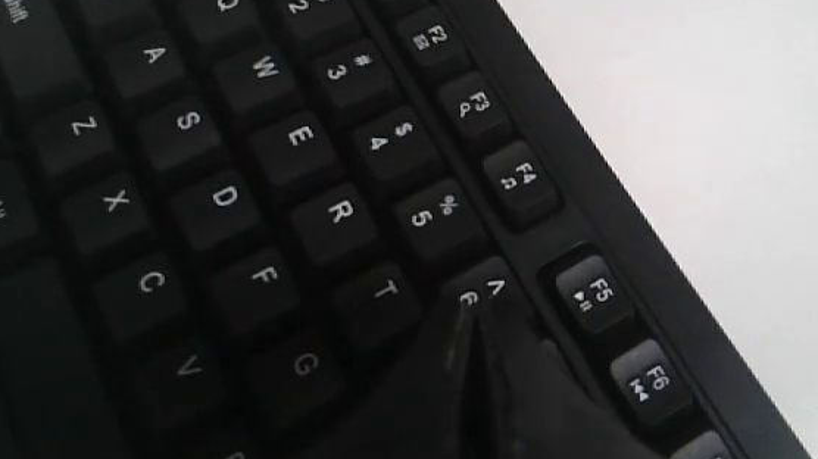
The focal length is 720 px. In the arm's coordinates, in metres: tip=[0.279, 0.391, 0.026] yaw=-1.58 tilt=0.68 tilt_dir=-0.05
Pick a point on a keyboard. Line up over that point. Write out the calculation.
Keyboard: at (280, 128)
Spot straight below the gripper: (466, 396)
Offset right in the image ≈ -0.040 m
Offset up in the image ≈ 0.054 m
Image right, in the arm's axes = (cos(yaw), sin(yaw)) = (cos(-1.58), sin(-1.58)) = (-0.009, -1.000)
Image up, in the arm's axes = (-sin(yaw), cos(yaw)) = (1.000, -0.009)
Move = offset right × image right + offset up × image up = -0.040 × (-0.009, -1.000) + 0.054 × (1.000, -0.009) = (0.054, 0.040) m
Target = tip + move = (0.279, 0.391) + (0.054, 0.040) = (0.333, 0.431) m
Length of the move = √(0.054² + 0.040²) = 0.067 m
Lined up before moving (within 0.02 m)? 0.067 ≥ 0.02, so no
